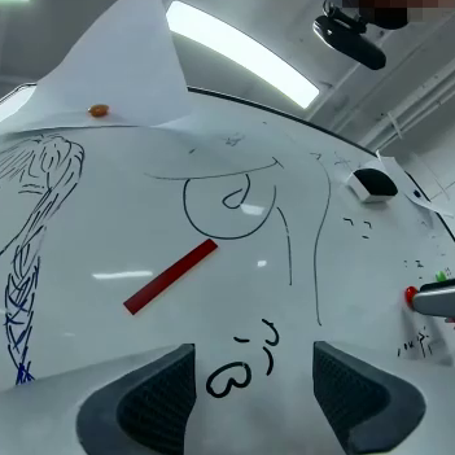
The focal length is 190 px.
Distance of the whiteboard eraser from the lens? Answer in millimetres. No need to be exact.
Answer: Measured from the camera, the whiteboard eraser is 287 millimeters away.
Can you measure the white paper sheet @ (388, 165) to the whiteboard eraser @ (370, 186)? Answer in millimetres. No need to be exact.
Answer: The actual distance between the white paper sheet @ (388, 165) and the whiteboard eraser @ (370, 186) is close to 390 millimeters.
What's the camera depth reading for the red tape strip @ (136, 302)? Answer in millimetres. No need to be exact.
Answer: The z-distance from the camera to the red tape strip @ (136, 302) is 112 millimeters.
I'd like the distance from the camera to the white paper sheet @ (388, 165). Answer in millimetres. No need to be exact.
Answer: Along the camera's viewing axis, the white paper sheet @ (388, 165) is 537 millimeters out.
